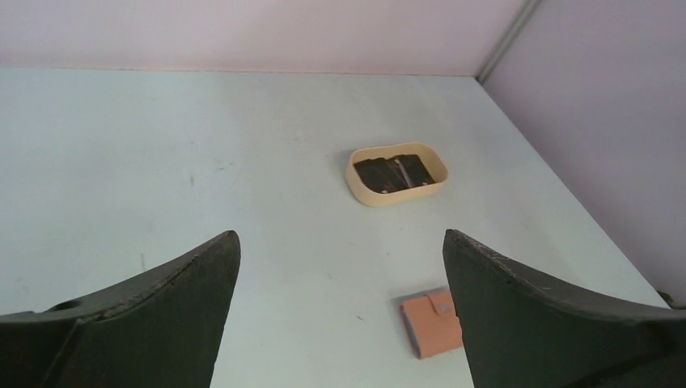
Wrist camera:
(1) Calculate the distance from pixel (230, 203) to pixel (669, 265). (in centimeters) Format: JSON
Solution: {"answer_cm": 86.6}
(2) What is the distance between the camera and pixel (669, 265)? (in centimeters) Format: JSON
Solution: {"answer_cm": 70.6}
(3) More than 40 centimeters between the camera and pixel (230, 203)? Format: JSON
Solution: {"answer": true}
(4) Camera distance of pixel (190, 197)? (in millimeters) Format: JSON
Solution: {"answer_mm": 502}
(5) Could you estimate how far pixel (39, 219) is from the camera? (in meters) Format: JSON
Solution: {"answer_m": 0.425}
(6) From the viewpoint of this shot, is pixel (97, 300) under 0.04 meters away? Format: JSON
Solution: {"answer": false}
